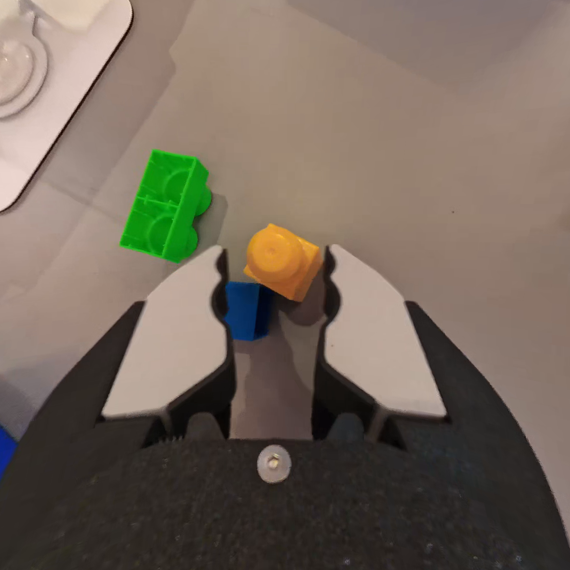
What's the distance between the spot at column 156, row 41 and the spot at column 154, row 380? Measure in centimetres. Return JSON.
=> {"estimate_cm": 29}
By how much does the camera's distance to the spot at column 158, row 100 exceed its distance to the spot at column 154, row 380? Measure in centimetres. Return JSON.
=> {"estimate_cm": 15}
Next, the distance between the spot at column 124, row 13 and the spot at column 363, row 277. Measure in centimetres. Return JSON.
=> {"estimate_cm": 31}
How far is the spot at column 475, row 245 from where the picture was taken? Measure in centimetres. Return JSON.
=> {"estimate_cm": 17}
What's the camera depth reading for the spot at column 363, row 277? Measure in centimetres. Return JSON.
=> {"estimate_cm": 10}
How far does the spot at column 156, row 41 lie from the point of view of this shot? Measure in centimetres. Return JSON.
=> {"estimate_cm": 22}
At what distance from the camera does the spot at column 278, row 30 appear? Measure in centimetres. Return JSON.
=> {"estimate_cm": 20}
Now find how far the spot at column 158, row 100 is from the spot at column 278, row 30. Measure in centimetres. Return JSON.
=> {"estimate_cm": 11}
